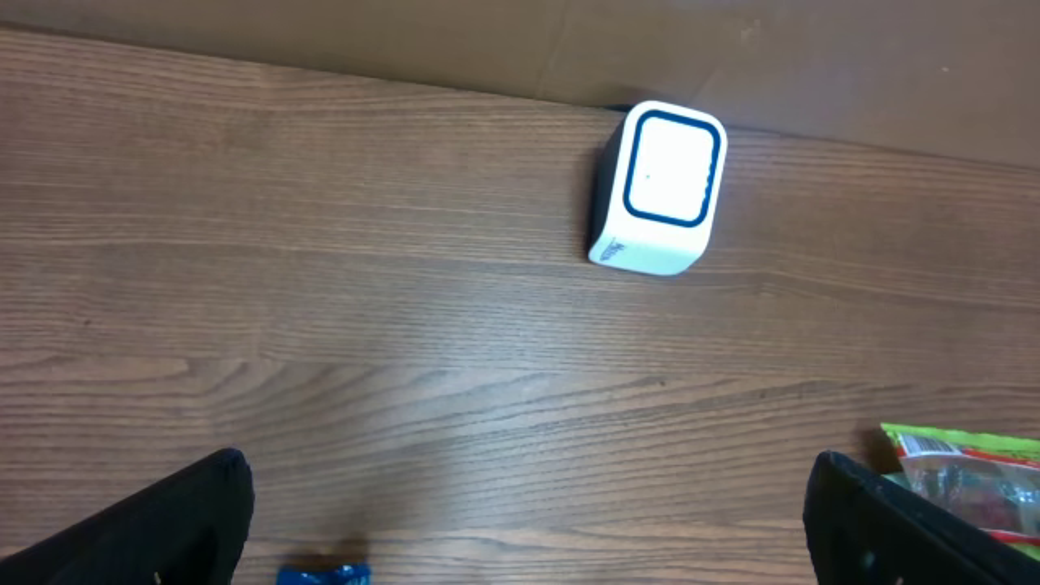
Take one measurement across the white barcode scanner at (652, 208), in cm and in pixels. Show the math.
Real span ≈ 13.8 cm
Edges: (641, 272), (672, 106)
Apparent span = √((672 - 641)² + (272 - 106)²) = 169 px
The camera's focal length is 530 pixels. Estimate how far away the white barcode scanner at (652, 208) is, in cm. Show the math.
Depth = focal length · real span / apparent span = 530 · 13.8 / 169 = 43.3 cm
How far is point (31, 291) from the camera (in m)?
0.37
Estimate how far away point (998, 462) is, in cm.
42.5
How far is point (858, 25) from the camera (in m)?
0.41
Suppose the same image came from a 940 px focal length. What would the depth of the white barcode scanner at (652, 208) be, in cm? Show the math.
Depth = focal length · real span / apparent span = 940 · 13.8 / 169 = 76.8 cm
